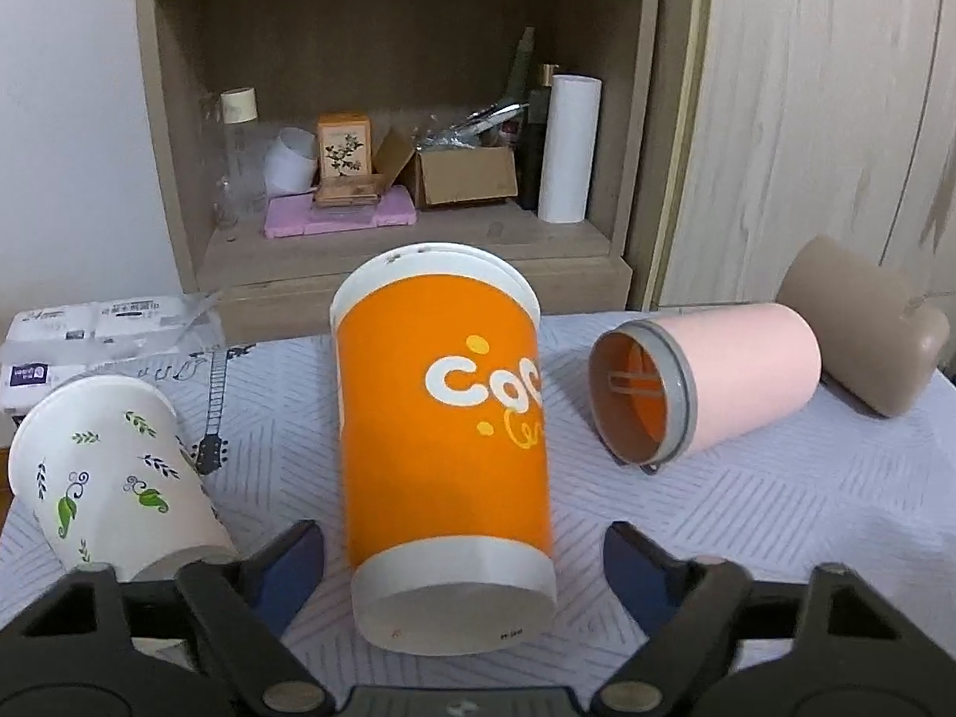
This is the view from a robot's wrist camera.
(1) Which way would a fan aimed from the tan tumbler located at column 859, row 332 at the pink tumbler located at column 713, row 382 push the air, right or left as seen by the camera?
Solution: left
(2) Would a student be correct in claiming the camera is closer to the orange paper cup located at column 446, row 445 than to the tan tumbler located at column 859, row 332?
Solution: yes
(3) Which way should the camera pan to push the tan tumbler located at column 859, row 332 further from the centre of the view, left or right?
Solution: left
(4) Measuring how far the pink tumbler located at column 713, row 382 is from the white leaf-print paper cup located at column 117, row 482, with the tape's end hooked on the pink tumbler located at column 713, row 382, which way does the tape run across the photo: left or right?
Solution: left
